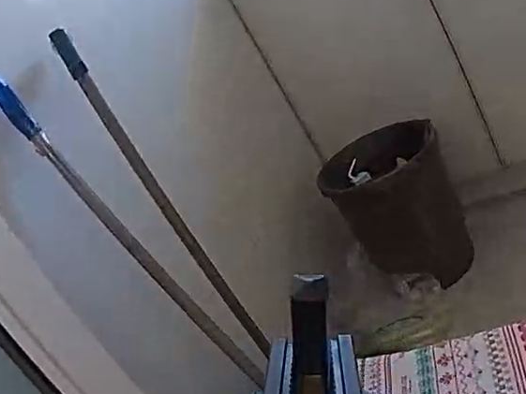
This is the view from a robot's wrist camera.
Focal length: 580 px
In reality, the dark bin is 216 mm wide.
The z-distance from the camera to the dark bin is 1066 mm.
